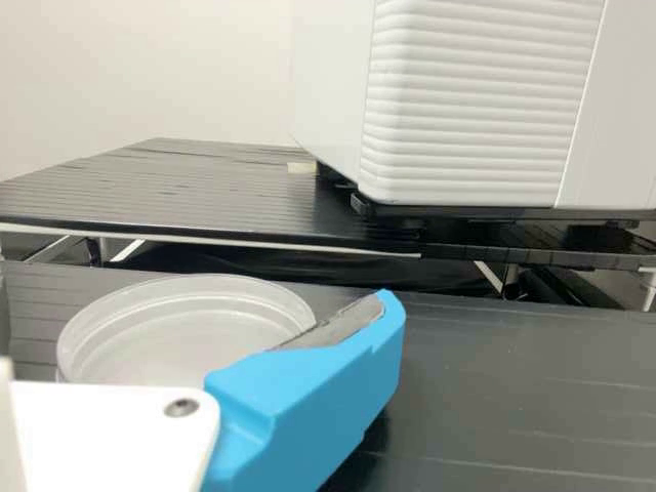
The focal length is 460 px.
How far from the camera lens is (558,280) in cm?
54.8

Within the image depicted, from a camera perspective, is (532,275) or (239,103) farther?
(239,103)

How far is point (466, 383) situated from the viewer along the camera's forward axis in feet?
0.59

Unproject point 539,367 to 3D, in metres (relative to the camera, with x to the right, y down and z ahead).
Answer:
(0.090, 0.051, 0.196)

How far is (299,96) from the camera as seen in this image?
53.3 centimetres

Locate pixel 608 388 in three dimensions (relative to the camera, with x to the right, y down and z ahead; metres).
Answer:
(0.111, 0.057, 0.184)

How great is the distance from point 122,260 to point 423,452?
0.61m

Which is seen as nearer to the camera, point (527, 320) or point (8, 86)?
point (527, 320)

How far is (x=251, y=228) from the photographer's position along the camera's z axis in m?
0.36

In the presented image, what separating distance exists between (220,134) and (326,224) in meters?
0.59

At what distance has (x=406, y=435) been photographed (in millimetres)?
152

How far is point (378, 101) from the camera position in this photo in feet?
0.90

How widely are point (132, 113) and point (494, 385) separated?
2.922ft

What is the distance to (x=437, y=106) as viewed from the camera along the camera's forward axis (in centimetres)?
26.8

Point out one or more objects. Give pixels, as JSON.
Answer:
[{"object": "dish", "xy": [168, 344]}]

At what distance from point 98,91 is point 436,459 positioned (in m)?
0.94

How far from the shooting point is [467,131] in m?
0.28

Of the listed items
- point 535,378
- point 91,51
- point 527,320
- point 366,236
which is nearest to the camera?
point 535,378
